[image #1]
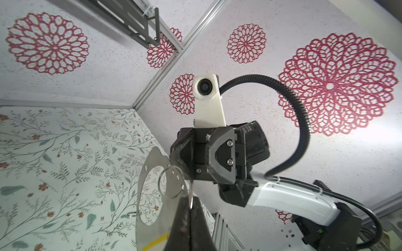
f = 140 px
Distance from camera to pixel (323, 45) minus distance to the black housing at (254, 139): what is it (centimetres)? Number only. 32
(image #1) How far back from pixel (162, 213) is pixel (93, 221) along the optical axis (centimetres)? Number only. 22
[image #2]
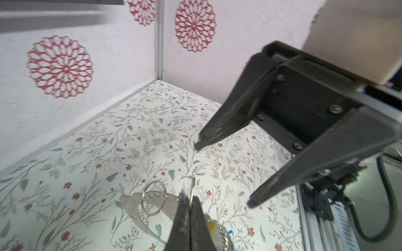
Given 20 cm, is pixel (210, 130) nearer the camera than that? Yes
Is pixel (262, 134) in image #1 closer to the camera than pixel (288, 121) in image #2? No
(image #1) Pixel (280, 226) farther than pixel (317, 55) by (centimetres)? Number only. 9
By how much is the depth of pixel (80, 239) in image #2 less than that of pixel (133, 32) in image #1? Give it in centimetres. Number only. 11
